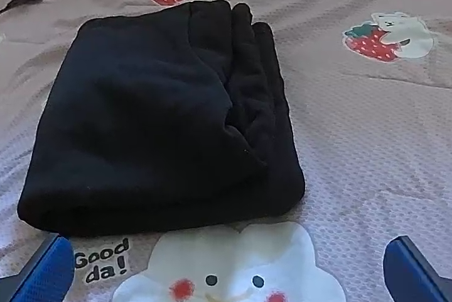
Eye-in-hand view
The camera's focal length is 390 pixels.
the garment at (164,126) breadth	0.199 metres.
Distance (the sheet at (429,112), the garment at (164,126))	0.213 metres.
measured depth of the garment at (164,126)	0.257 metres.
